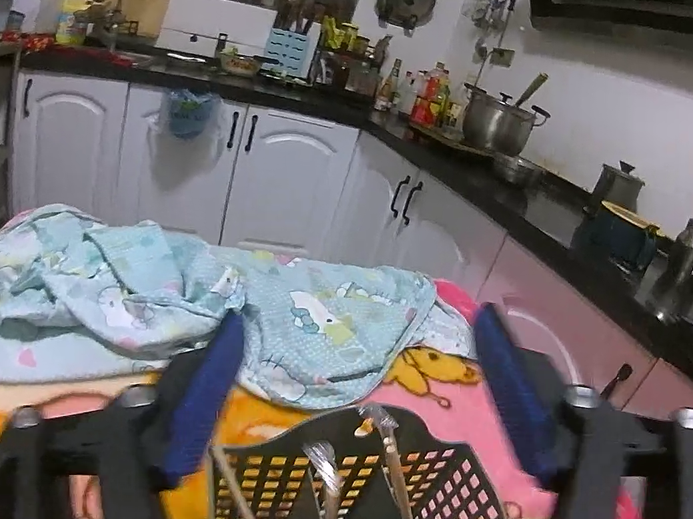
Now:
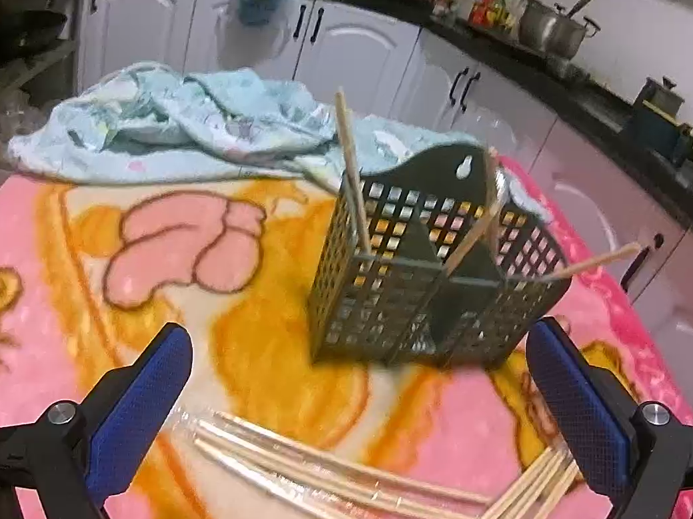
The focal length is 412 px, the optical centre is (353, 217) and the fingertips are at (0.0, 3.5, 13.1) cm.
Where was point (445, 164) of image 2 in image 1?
[340, 429]
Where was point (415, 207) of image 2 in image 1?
[306, 472]
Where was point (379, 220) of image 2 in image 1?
[262, 493]
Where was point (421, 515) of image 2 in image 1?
out of view
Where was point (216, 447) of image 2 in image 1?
out of view
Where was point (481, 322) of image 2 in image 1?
out of view
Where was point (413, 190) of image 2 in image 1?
[297, 454]
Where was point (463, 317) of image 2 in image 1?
out of view
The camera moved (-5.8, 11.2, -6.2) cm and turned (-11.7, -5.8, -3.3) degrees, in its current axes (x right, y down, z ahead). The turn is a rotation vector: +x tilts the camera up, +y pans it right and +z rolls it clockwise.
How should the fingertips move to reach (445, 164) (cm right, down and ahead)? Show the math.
Same point in image 1: (340, 429)
Lens distortion: too large to triangulate
Depth by eye: about 29.1 cm
Right of the camera: about 6.7 cm
Down from the camera: about -3.8 cm
Offset = (right, down, depth) - fingertips = (6.7, -3.8, 29.1) - (0.0, 3.5, 13.1) = (6.7, -7.3, 16.0) cm
Would closing now pinch that exact spot? no
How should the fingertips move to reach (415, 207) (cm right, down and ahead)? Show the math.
Same point in image 1: (306, 472)
Lens distortion: too large to triangulate
Depth by eye: about 30.5 cm
Right of the camera = (x - centre x) * depth / focal length = (415 - 353) * 30.5 / 412 = 4.6 cm
Down from the camera = (y - centre y) * depth / focal length = (207 - 217) * 30.5 / 412 = -0.7 cm
Offset = (right, down, depth) - fingertips = (4.6, -0.7, 30.5) - (0.0, 3.5, 13.1) = (4.6, -4.2, 17.4) cm
Would closing now pinch that exact spot? no
